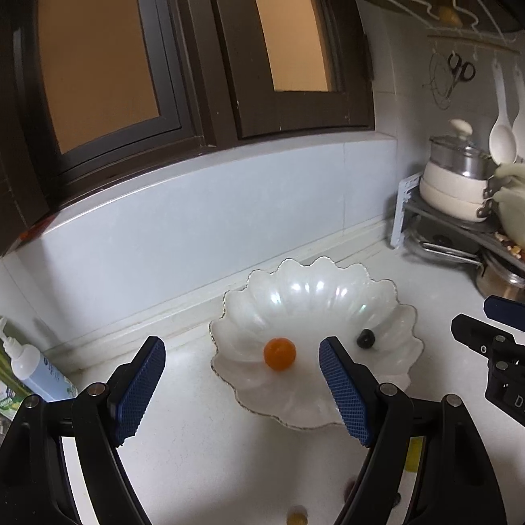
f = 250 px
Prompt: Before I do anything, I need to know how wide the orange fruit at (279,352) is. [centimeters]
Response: Somewhere near 4.3 centimeters.

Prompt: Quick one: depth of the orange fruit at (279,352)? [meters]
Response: The orange fruit at (279,352) sits about 0.311 meters away.

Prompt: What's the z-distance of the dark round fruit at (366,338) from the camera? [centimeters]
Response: It's 31.2 centimeters away.

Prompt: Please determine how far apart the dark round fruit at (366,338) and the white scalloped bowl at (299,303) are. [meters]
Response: About 0.129 meters, straight-line.

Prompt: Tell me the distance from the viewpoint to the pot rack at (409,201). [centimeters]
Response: About 41.4 centimeters.

